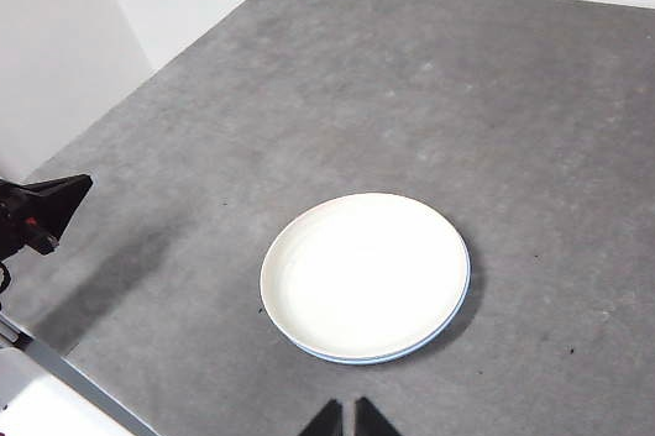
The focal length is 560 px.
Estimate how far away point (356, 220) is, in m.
0.598
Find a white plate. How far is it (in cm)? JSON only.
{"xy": [365, 278], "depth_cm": 55.2}
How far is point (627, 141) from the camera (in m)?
0.597
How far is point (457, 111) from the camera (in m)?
0.686
